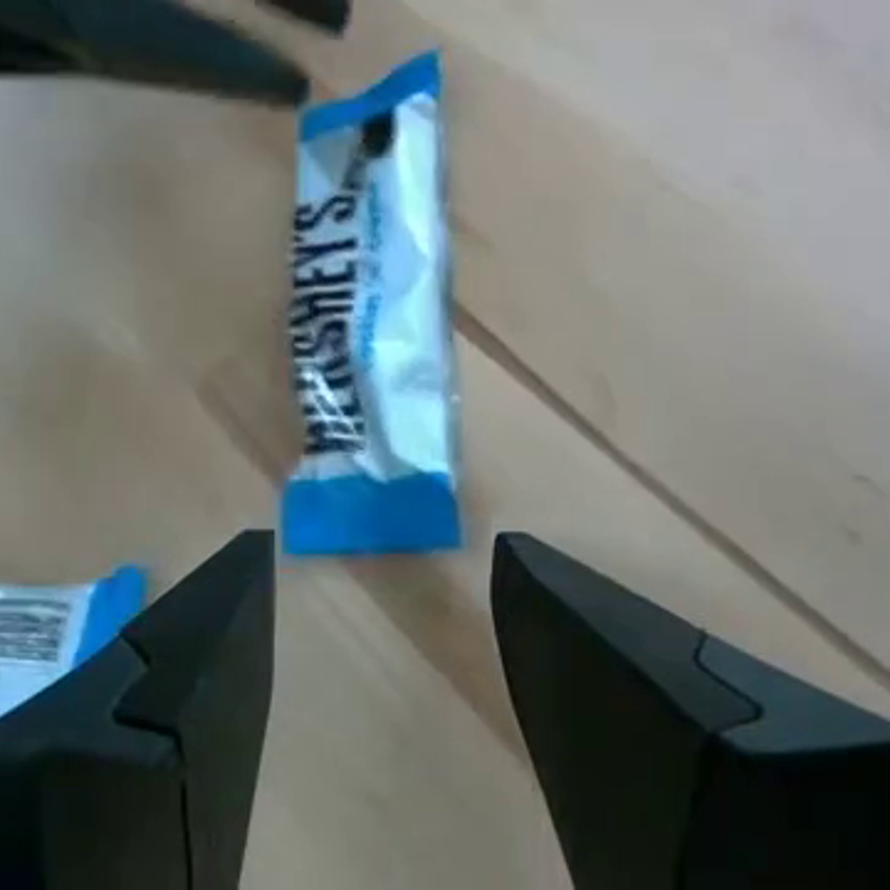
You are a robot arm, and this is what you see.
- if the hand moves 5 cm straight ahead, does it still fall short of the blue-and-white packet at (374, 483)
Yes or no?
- No
